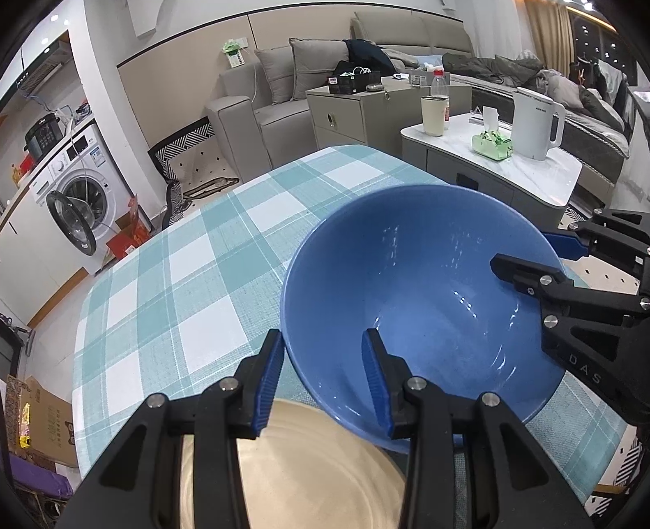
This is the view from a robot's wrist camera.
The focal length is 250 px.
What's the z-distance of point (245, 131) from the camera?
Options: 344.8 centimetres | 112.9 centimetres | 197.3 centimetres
112.9 centimetres
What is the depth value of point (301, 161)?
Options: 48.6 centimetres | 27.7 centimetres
48.6 centimetres
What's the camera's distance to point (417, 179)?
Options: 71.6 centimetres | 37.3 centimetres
37.3 centimetres
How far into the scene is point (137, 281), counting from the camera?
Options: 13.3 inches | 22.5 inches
13.3 inches
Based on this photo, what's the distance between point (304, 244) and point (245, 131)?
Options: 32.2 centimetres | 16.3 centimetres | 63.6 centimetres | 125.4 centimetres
125.4 centimetres
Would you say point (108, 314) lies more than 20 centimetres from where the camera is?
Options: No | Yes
Yes
